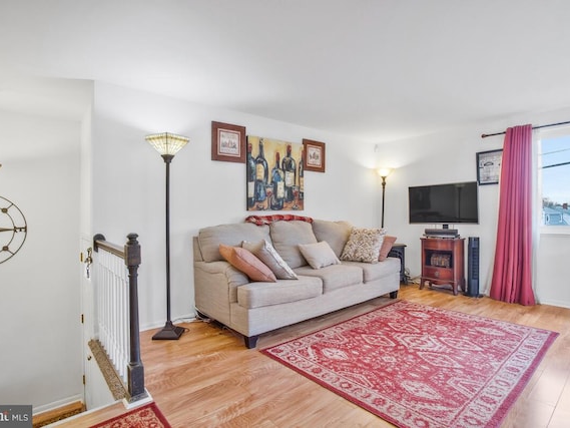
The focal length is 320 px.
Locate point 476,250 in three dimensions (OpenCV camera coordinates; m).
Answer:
(2.46, 0.46, 4.16)

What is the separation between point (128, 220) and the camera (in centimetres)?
300

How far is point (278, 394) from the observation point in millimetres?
1941

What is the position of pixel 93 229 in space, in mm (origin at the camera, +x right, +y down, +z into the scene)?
(-1689, 132, 2835)

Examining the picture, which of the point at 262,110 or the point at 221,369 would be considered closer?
the point at 221,369

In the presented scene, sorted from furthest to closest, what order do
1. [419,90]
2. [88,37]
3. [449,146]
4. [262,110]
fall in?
[449,146]
[262,110]
[419,90]
[88,37]

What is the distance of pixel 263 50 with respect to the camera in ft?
7.58

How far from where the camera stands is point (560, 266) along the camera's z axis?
372 centimetres

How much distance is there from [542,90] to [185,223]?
3.75 m

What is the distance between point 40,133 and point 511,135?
557 centimetres

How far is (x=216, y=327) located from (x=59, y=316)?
2.13 metres

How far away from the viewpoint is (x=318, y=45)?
2.24m

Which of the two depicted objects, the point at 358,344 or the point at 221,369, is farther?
the point at 358,344

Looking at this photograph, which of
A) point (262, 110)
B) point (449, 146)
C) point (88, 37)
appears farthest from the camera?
point (449, 146)

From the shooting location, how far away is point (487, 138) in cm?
426

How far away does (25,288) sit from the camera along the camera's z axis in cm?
361

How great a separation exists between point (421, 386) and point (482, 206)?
3104mm

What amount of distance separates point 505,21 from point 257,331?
269 centimetres

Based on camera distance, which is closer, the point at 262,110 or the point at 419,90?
the point at 419,90

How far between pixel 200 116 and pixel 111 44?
4.26 feet

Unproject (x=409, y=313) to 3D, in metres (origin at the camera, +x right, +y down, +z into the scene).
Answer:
(1.32, 1.06, 3.45)

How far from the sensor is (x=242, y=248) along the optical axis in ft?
10.1

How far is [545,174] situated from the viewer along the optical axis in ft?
12.8
